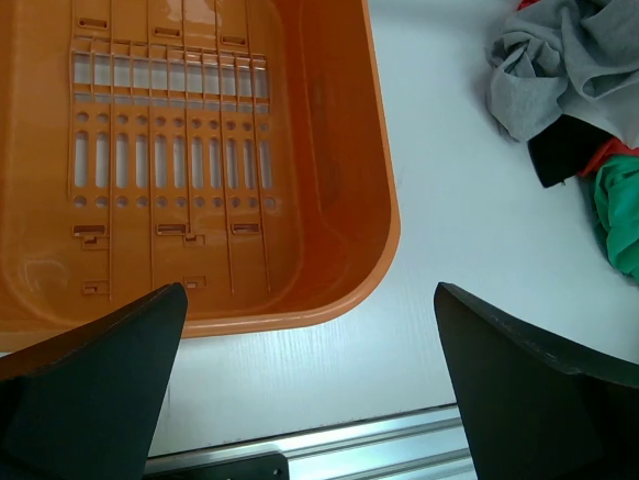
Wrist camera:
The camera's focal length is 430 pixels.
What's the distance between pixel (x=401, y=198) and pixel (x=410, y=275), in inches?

3.4 in

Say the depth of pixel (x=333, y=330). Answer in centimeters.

41.4 cm

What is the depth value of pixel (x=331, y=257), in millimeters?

341 mm

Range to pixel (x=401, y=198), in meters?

0.476 m

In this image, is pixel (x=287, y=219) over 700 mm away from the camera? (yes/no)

no

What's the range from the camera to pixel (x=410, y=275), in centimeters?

45.7 cm

